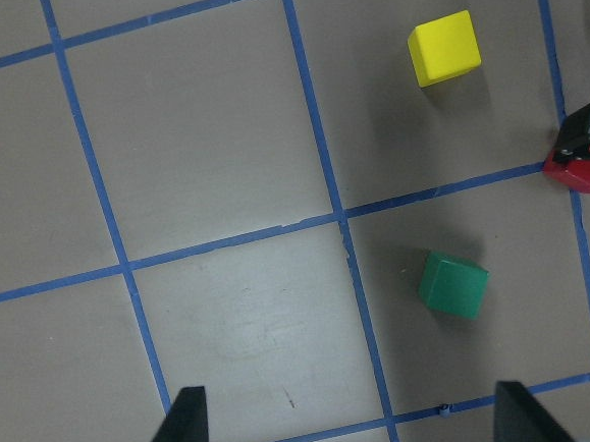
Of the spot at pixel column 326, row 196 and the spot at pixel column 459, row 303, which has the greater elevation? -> the spot at pixel column 459, row 303
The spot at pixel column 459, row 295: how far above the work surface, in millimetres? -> about 45 mm
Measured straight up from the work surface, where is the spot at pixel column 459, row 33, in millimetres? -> about 51 mm
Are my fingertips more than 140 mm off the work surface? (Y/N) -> Y
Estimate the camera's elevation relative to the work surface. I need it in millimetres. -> about 494 mm
